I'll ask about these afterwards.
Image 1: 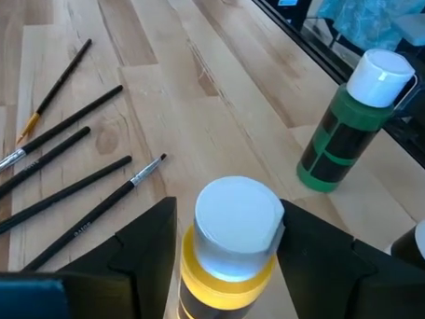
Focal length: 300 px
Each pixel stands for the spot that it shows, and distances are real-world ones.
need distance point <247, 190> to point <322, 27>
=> It's about 2571 mm.
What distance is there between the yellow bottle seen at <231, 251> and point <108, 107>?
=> ~213 mm
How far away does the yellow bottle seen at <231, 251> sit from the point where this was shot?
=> The depth is 80 mm.
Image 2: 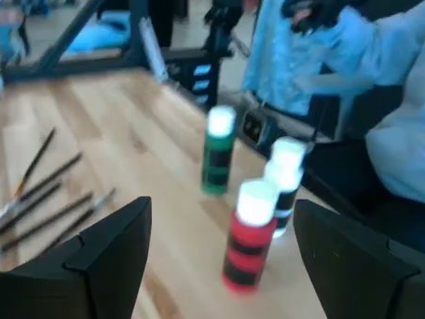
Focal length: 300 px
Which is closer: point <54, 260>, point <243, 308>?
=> I'd say point <54, 260>.
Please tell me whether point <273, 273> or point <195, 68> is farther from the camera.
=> I'd go with point <195, 68>.
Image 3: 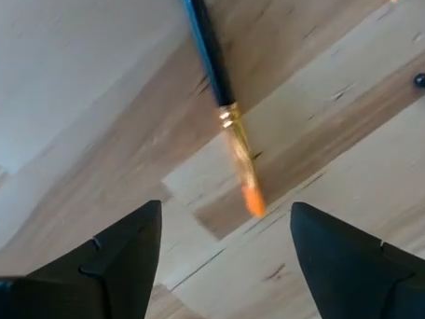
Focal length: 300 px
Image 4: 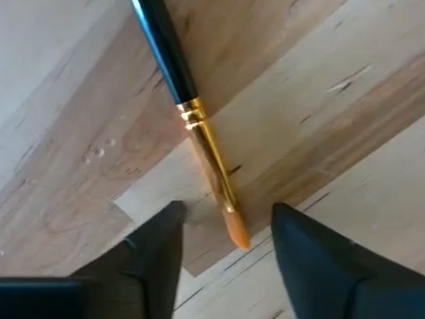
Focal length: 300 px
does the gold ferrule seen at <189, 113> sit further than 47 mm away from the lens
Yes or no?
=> yes
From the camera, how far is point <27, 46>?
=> Point <27, 46> sits about 85 mm away.
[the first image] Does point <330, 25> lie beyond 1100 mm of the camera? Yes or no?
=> yes
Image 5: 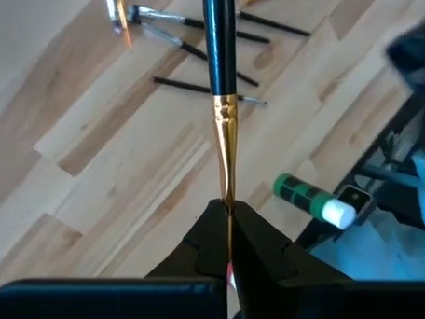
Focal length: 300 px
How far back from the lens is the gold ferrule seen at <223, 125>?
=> 90 mm from the camera.
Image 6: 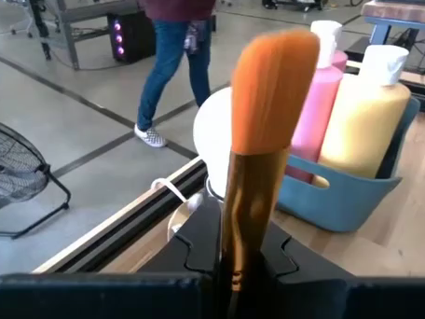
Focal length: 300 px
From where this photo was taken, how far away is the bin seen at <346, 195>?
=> 256 mm.
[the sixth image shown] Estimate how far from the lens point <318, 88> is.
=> Somewhere near 249 mm.
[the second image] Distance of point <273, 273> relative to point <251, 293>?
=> roughly 31 mm
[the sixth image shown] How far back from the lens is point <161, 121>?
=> I'd estimate 2207 mm.
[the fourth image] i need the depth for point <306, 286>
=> 75 mm.
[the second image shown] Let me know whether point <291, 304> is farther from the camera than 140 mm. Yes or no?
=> yes
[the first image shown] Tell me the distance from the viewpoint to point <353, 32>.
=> Around 2080 mm.
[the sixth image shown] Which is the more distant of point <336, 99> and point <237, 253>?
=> Point <336, 99>, by depth.
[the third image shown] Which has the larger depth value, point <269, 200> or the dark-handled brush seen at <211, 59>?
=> Point <269, 200>, it's more distant.
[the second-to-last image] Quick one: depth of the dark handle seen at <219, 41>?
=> Around 82 mm.
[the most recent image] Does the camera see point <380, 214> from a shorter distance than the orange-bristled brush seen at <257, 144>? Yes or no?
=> no
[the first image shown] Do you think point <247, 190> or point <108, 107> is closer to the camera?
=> Going with point <247, 190>.
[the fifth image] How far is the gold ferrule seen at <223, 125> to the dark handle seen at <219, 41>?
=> Somewhere around 23 mm.
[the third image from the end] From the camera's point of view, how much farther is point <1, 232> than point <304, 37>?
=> 20 mm farther.
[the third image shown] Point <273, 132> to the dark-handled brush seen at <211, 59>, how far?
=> Just about 41 mm.
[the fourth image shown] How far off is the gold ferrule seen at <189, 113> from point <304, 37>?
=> roughly 38 mm
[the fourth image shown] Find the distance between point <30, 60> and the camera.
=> The camera is 86 mm from point <30, 60>.
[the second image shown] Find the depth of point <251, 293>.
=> Roughly 251 mm from the viewpoint.
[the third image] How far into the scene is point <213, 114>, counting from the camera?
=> About 127 mm.
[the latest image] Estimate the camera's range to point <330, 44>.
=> Around 254 mm.
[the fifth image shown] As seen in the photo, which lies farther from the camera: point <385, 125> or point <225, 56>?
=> Probably point <385, 125>.
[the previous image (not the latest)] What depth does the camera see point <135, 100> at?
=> Close to 272 mm.
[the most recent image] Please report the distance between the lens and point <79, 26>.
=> 3581 mm from the camera.
